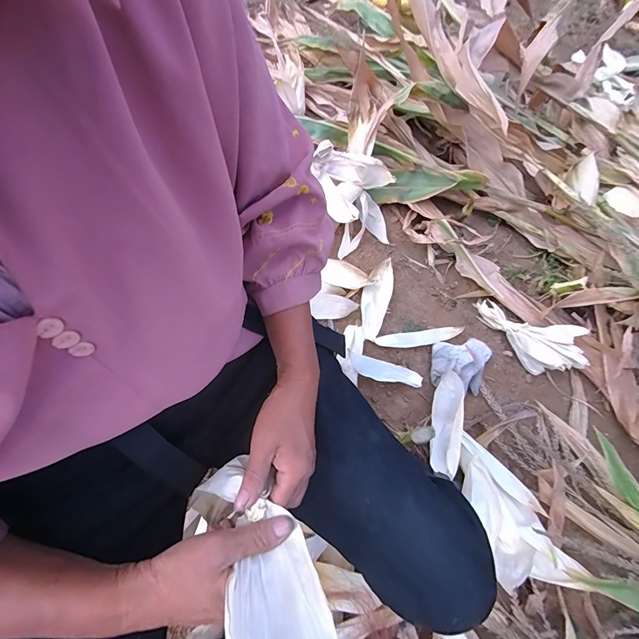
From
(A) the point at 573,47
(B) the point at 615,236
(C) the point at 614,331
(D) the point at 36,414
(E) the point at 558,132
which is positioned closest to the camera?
(D) the point at 36,414

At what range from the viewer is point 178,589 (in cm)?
23.8

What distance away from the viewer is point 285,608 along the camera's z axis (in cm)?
23.6

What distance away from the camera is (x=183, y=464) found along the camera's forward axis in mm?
322

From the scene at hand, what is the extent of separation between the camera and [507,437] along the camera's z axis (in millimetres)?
774

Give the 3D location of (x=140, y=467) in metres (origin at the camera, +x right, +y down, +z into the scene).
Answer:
(-0.154, 0.128, 0.294)

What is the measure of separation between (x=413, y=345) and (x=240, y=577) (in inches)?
27.15

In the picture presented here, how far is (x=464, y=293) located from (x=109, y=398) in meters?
0.920

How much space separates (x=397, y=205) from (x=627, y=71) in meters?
1.717

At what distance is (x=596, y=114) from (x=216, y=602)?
138.4 cm

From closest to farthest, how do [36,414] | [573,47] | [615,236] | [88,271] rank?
1. [88,271]
2. [36,414]
3. [615,236]
4. [573,47]

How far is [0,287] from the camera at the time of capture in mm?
154

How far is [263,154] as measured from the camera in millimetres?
273

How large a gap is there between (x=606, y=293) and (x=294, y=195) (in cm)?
87.8

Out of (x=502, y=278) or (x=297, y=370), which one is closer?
(x=297, y=370)

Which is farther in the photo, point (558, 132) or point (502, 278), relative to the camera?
point (558, 132)

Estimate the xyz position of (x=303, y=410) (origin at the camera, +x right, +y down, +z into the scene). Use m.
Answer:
(-0.014, 0.081, 0.305)

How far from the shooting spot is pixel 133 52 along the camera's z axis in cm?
15.8

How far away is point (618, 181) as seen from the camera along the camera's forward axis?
3.142 feet

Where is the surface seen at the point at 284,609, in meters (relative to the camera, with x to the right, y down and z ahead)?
(-0.024, 0.201, 0.237)

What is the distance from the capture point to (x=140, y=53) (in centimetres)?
15.9

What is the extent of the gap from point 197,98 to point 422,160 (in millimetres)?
973

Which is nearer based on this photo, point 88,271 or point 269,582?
point 88,271
